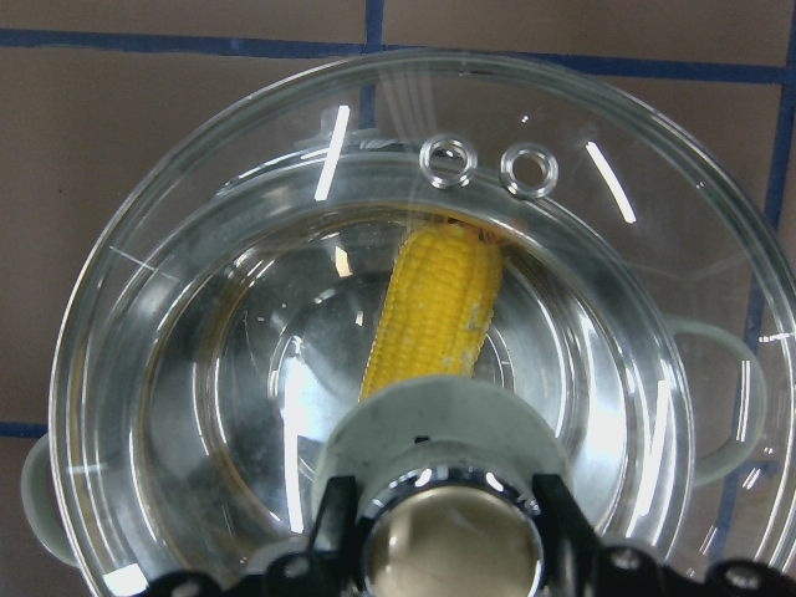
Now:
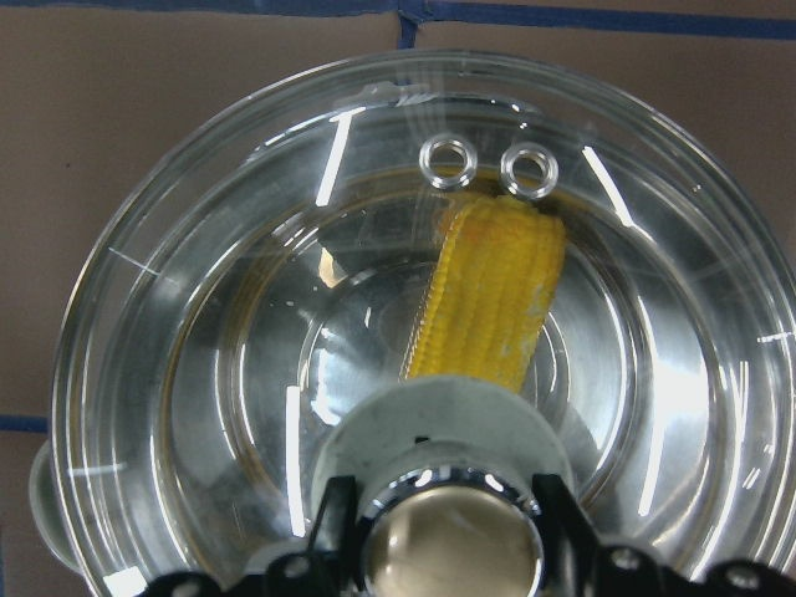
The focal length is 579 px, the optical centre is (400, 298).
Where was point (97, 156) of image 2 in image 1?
[87, 182]
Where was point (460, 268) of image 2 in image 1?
[406, 288]
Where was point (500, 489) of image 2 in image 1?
moved
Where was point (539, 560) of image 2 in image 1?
moved
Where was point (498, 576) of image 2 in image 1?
moved
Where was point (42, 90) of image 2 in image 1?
[38, 122]
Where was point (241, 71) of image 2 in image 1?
[219, 106]
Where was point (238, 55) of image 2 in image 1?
[216, 92]
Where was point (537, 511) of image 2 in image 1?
on the gripper
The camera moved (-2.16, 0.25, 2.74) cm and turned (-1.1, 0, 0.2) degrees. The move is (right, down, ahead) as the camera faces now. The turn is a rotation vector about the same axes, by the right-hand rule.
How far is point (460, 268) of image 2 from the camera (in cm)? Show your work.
In image 1: (406, 288)
Lens distortion: small
With the camera's turn undone = (406, 288) rotated by (1.1, 0, -0.2) degrees = (406, 277)
Disparity in x = 406 - 460 = -54 px
Pixels from centre = 406 - 400 = 6 px
Depth = (focal length * move right - pixels from centre * move ahead) / disparity = (579 * (-2.16) - 6 * 2.74) / (-54) = (-1250.64 - 16.44) / (-54) = -1267.08 / (-54) = 23.5 cm
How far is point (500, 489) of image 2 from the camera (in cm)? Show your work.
In image 1: it moved, so can't triangulate
Estimated depth ≈ 13.0 cm
